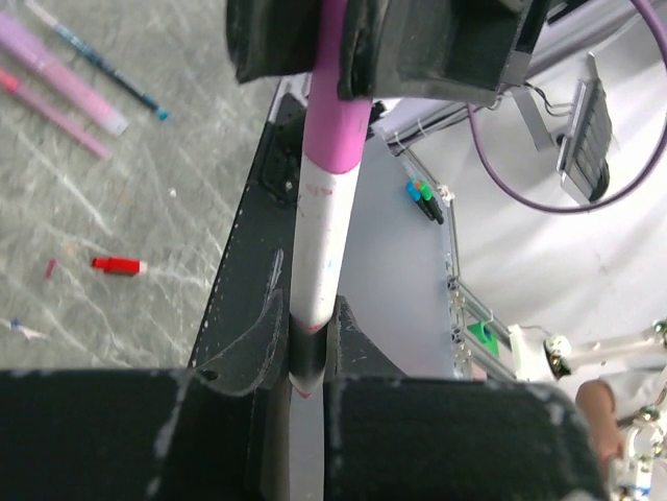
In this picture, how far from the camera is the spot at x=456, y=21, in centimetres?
Roughly 9.8 cm
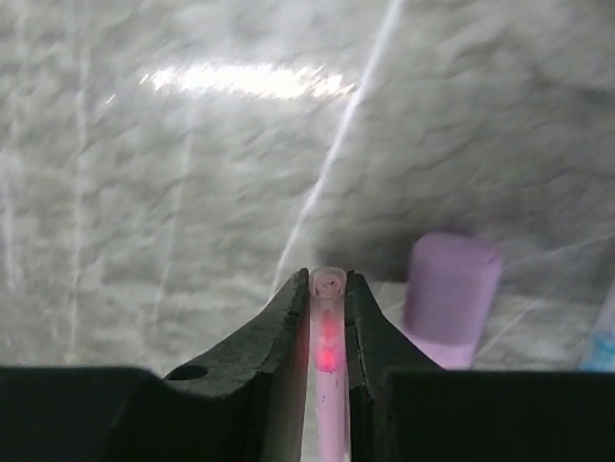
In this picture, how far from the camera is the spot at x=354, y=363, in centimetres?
Roughly 8.2 cm
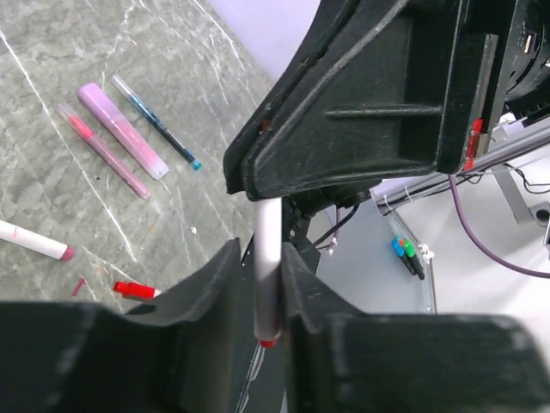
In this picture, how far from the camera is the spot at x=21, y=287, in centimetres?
Roughly 24.7 cm
